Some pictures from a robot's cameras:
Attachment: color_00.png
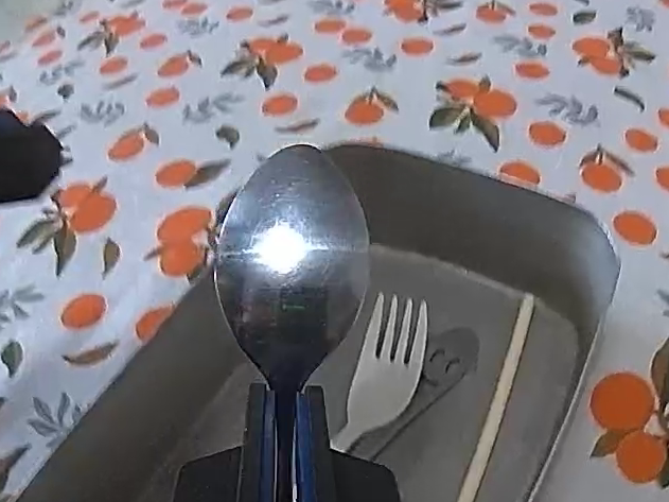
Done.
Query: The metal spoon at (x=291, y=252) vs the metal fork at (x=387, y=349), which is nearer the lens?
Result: metal spoon
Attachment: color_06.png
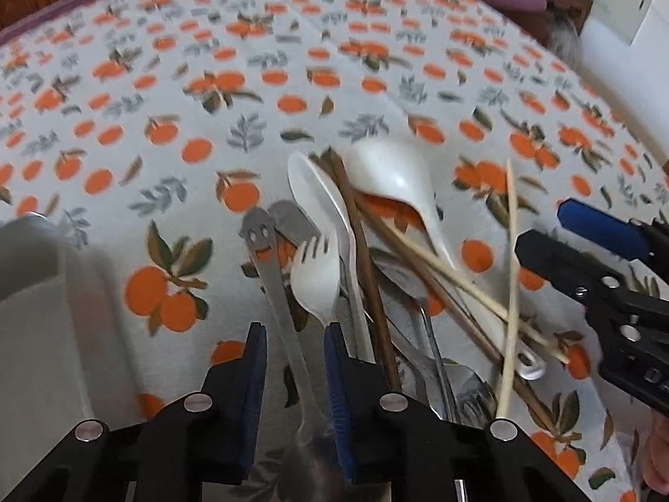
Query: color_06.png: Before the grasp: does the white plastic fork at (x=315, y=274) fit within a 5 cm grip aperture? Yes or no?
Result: Yes.
